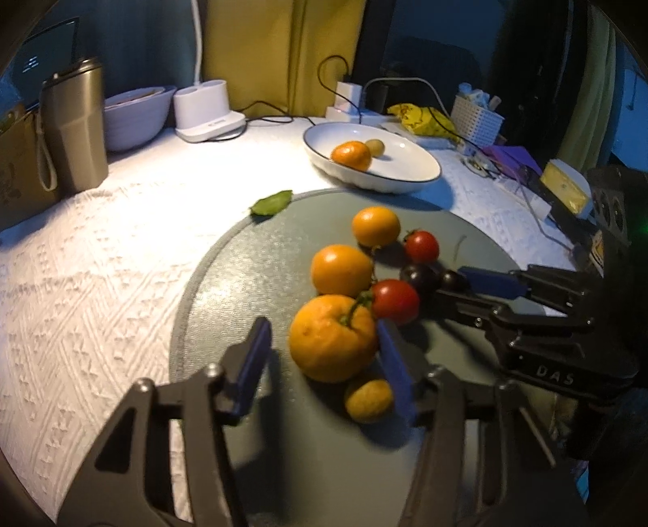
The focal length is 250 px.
In this image, the depth of the stemmed mandarin seen at (x=332, y=339) is roughly 10 centimeters.
In this image, the depth of the red tomato seen at (x=395, y=302) is roughly 13 centimeters.
In this image, the depth of the small kumquat seen at (x=369, y=399) is roughly 10 centimeters.
In this image, the depth of pixel (x=527, y=223) is roughly 28 centimeters.
In this image, the depth of pixel (x=405, y=312) is roughly 13 centimeters.
In this image, the depth of pixel (x=416, y=355) is roughly 8 centimeters.
